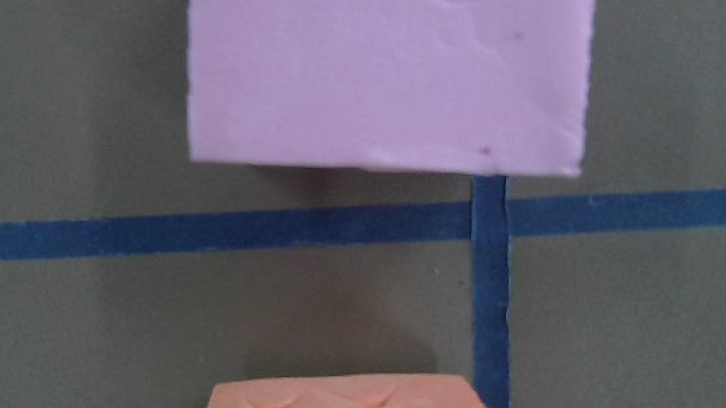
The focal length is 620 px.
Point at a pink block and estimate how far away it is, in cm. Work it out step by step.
Location: (373, 38)
Opposite edges: (191, 41), (589, 41)
Apparent size = 589 - 191 = 398 px
True size ≈ 6.1 cm
Depth = focal length · true size / apparent size = 620 · 6.1 / 398 = 9.5 cm
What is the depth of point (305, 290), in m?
0.161
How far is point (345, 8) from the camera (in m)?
0.094
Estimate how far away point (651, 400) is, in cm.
16.6
